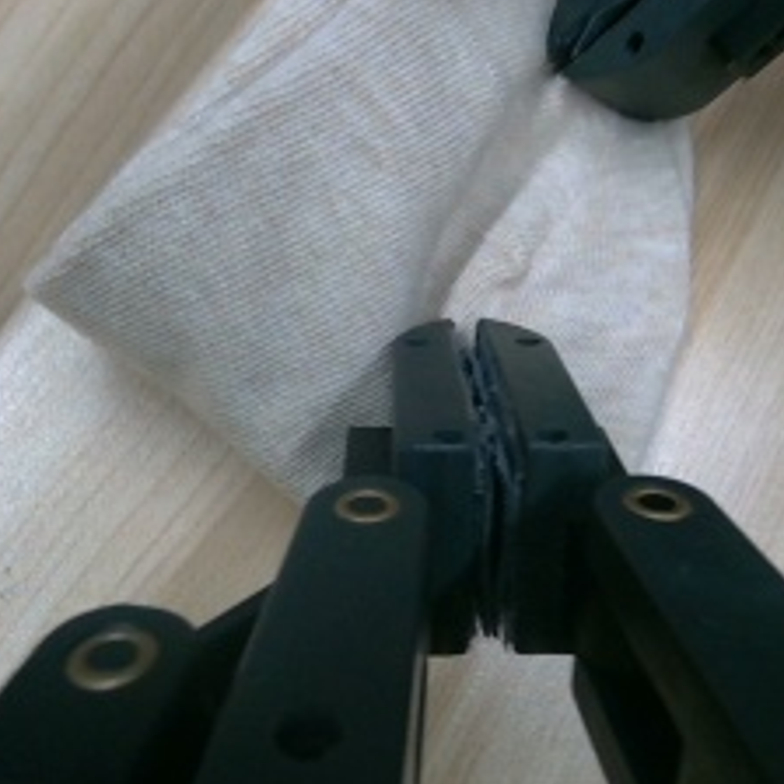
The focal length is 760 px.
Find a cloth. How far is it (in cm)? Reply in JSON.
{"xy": [386, 183], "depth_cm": 8.8}
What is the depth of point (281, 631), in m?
0.059
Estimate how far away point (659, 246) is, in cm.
11.3
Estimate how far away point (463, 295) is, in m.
0.104
